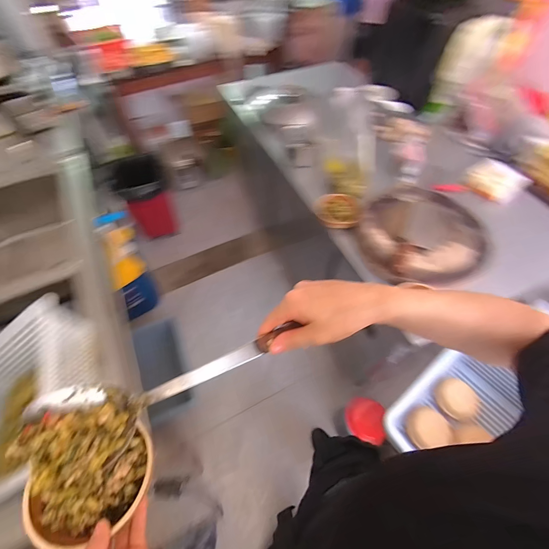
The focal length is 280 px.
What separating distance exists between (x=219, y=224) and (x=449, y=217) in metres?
1.277

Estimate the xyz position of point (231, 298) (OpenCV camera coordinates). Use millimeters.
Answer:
(-248, 139, 1603)

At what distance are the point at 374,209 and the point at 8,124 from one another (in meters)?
1.433

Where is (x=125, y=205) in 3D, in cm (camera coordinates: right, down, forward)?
(-83.9, -38.9, 157.9)

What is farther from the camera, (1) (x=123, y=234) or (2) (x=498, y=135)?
(1) (x=123, y=234)

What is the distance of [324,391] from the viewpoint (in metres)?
1.414

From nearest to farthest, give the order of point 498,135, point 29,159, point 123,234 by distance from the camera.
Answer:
point 498,135
point 29,159
point 123,234

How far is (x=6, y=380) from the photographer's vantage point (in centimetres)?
70.8

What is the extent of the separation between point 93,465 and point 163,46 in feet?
6.924

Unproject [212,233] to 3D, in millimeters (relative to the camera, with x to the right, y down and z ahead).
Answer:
(-388, -256, 1753)

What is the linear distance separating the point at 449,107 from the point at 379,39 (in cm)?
47.9

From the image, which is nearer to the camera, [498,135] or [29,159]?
[498,135]

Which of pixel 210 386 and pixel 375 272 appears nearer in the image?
pixel 375 272

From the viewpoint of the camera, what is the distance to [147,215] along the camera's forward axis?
5.393ft

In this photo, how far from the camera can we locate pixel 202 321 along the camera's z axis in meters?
1.611

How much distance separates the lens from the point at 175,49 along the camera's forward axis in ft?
5.543

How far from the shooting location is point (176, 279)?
165.6 cm

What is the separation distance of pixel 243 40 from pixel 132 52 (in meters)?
0.673

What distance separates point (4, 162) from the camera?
115.8 centimetres

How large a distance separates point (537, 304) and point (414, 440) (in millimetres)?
777

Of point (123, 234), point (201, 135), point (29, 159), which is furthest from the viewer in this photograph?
point (201, 135)

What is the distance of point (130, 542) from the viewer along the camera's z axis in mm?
302

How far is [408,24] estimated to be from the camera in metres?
1.122
